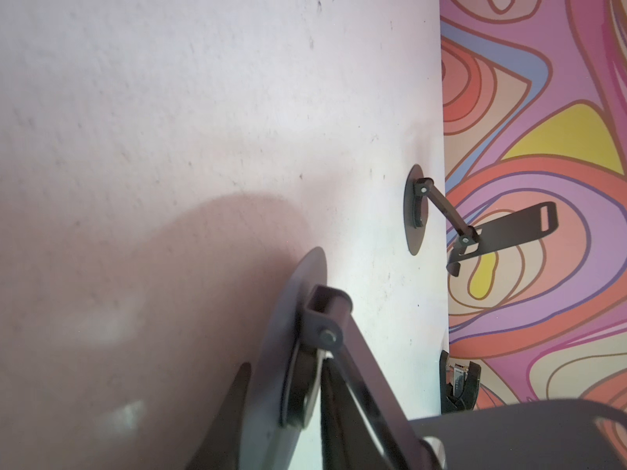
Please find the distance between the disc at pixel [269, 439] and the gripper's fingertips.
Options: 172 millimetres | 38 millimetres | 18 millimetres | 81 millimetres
18 millimetres
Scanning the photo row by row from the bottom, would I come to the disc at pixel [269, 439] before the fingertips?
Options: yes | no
yes
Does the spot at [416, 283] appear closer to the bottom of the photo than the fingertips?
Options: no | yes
no
